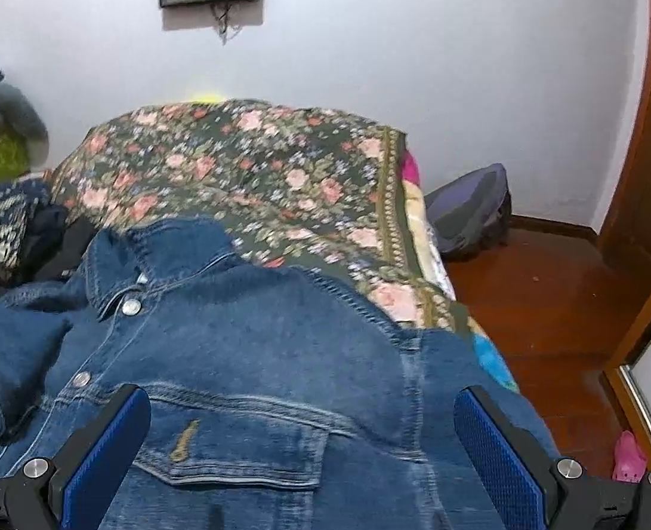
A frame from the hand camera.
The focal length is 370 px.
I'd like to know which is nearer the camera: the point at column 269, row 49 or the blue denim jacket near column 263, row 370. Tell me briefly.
The blue denim jacket near column 263, row 370, I think.
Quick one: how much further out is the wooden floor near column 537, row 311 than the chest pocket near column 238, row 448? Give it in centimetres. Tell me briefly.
Around 110.2 cm deeper.
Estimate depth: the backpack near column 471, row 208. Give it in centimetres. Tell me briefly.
Maybe 140.1 cm.
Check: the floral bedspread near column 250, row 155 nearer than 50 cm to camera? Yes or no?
no
